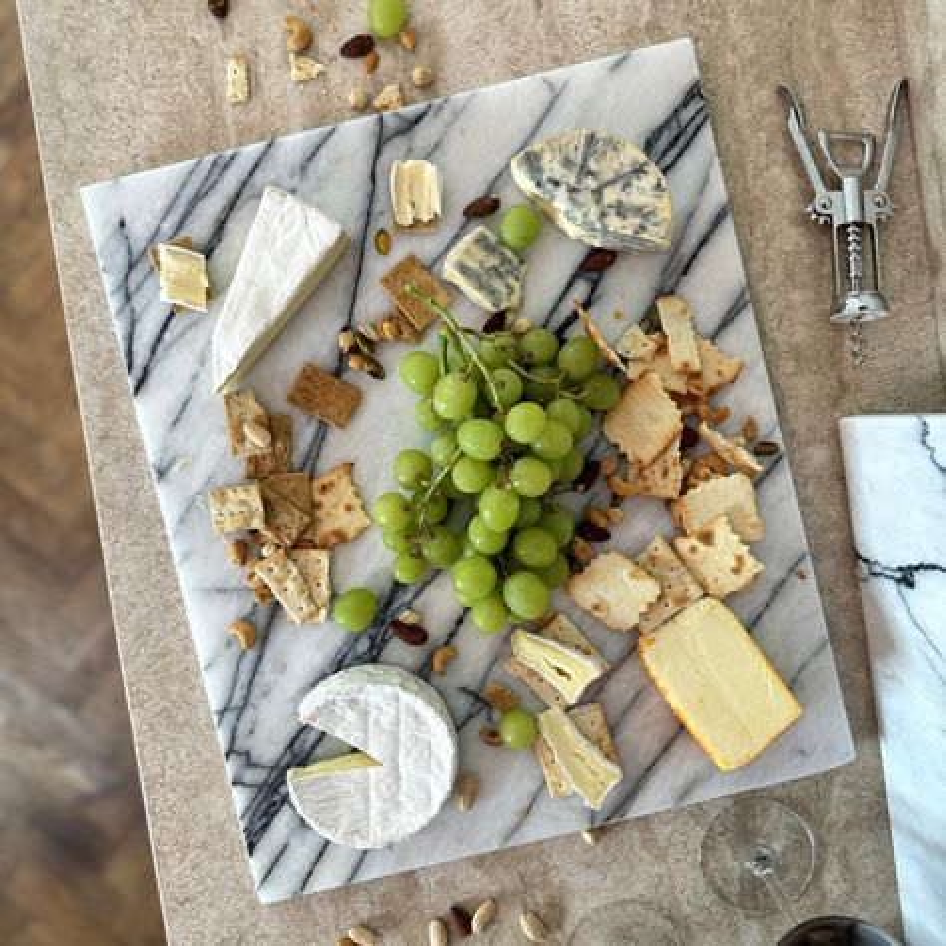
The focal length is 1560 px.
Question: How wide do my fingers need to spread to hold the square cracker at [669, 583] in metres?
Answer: ~0.052 meters

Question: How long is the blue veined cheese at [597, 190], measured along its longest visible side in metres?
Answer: ~0.100 meters

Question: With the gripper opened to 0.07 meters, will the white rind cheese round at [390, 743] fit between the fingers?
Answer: no

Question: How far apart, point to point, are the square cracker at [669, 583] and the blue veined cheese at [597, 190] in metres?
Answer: ~0.239 meters

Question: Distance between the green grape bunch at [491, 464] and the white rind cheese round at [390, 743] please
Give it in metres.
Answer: ~0.183 meters

